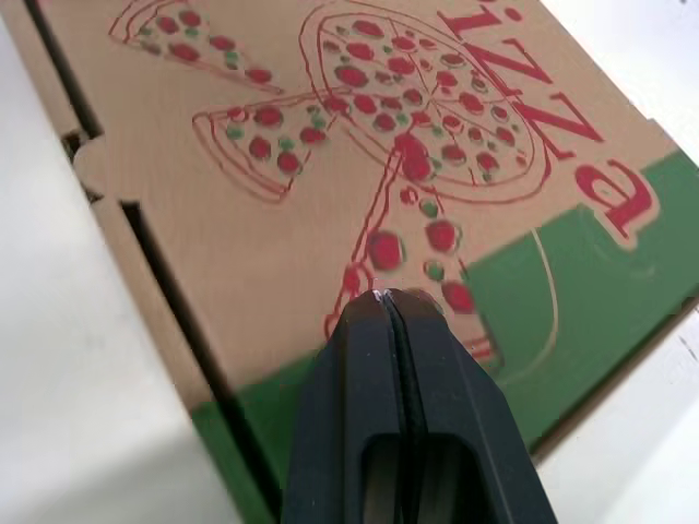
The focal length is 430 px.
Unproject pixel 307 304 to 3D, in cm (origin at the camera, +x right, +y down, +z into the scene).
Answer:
(-1.0, 0.9, 10.2)

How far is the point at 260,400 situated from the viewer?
8.8 centimetres

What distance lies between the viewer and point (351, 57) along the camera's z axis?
0.147 m

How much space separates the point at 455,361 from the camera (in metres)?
0.070

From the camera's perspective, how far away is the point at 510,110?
162mm

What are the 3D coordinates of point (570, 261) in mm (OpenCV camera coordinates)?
(70, -1, 137)

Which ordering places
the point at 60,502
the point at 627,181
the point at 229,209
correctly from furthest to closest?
the point at 627,181 → the point at 229,209 → the point at 60,502

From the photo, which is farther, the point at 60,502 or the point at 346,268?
the point at 346,268

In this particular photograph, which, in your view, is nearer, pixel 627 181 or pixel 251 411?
pixel 251 411

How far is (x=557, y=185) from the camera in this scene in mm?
151

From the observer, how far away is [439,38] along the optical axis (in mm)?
169

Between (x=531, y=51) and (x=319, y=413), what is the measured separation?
0.187 metres

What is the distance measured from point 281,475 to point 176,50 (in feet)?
0.382

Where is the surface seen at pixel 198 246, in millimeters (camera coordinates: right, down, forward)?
(-35, -4, 99)

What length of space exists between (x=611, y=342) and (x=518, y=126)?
0.083m

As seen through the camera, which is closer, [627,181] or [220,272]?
[220,272]

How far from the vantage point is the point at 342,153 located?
127mm

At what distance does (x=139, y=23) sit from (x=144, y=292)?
0.083 meters

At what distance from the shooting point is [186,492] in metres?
0.081

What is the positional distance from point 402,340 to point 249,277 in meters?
0.042

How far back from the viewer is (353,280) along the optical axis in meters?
0.109

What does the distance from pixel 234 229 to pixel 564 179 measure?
0.118 meters

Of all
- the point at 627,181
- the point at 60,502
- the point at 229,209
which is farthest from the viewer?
the point at 627,181
